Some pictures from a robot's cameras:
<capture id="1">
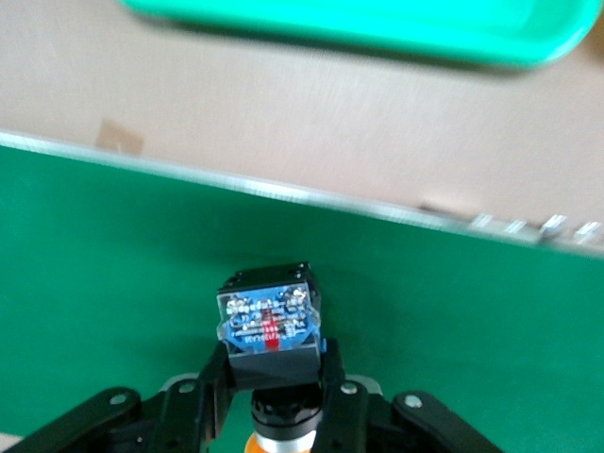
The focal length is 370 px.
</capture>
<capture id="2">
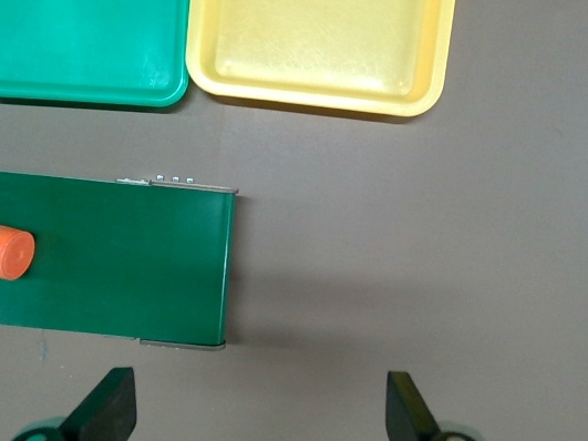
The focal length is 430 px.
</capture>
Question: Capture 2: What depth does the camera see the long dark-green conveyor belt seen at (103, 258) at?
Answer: 0.410 m.

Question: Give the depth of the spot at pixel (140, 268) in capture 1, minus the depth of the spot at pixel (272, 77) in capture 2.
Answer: -0.298 m.

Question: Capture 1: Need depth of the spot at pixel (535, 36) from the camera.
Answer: 0.183 m.

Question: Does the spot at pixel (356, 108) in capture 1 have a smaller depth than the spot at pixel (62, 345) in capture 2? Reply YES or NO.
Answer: YES.

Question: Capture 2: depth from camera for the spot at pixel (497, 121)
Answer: 0.468 m.

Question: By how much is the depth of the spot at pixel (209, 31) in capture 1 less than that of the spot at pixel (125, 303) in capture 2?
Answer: 0.203 m.

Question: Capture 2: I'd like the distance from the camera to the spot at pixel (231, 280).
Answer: 0.479 m.

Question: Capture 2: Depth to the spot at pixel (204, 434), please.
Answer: 0.494 m.

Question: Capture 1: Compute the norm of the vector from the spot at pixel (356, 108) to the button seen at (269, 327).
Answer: 0.137 m.

